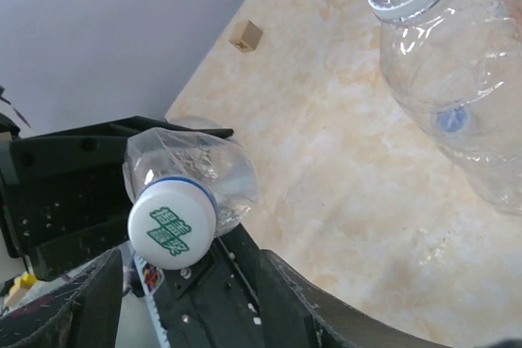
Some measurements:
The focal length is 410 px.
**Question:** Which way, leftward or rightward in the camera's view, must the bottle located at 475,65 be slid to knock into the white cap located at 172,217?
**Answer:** leftward

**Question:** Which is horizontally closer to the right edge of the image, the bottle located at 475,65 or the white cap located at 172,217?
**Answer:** the bottle

